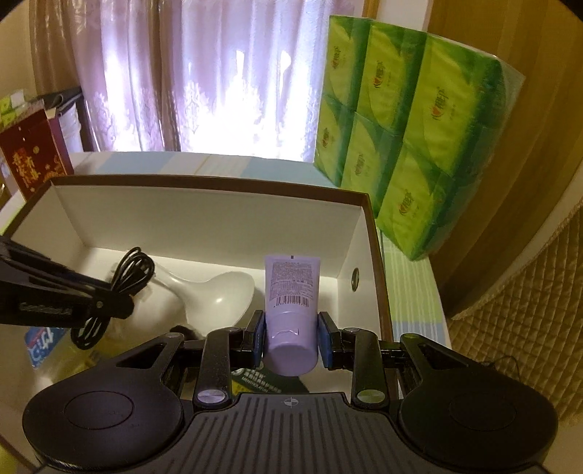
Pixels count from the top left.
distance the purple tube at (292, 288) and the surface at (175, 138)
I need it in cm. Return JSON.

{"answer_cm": 134.1}

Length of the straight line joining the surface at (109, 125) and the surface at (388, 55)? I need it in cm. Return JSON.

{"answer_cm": 155.2}

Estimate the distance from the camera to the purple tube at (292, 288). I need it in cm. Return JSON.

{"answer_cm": 14.0}

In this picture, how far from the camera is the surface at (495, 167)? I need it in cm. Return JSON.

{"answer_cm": 40.7}

